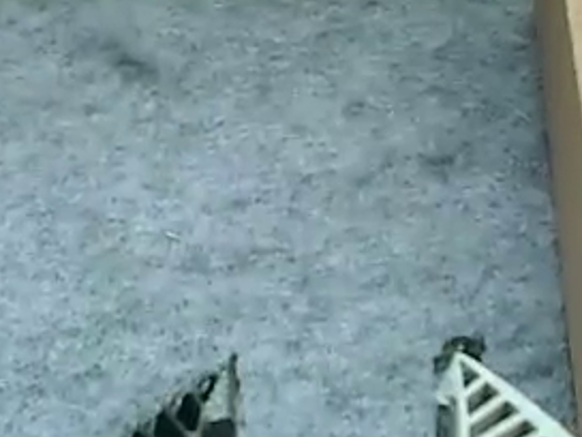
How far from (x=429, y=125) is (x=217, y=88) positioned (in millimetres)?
59

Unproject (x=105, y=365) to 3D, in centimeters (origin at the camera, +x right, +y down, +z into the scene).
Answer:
(-4.1, 3.2, 21.0)

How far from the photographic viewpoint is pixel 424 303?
21.7 cm

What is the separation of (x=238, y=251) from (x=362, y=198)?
3.4 cm

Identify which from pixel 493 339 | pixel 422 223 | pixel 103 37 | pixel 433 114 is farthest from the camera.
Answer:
pixel 103 37

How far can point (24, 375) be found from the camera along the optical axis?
20.9cm

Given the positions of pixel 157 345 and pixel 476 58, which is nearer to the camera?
pixel 157 345

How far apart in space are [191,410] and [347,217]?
11.6 cm

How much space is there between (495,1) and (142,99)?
10.7 centimetres

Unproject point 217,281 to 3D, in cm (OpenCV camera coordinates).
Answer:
(-1.7, 1.5, 22.4)

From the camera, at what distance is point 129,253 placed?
230 mm

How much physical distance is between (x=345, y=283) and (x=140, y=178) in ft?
0.20

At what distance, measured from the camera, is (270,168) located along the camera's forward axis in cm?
24.6

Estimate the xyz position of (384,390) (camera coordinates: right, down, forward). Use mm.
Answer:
(20, 36, 203)

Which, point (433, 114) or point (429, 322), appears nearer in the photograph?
point (429, 322)

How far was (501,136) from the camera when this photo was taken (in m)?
0.25

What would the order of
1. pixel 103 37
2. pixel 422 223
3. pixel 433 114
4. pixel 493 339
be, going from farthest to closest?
1. pixel 103 37
2. pixel 433 114
3. pixel 422 223
4. pixel 493 339

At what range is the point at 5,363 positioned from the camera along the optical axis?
0.694 ft

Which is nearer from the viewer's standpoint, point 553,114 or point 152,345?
point 152,345

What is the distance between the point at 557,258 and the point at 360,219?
46mm

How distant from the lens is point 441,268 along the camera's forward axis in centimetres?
22.3

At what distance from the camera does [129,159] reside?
0.821 feet

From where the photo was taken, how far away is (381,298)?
0.22 metres
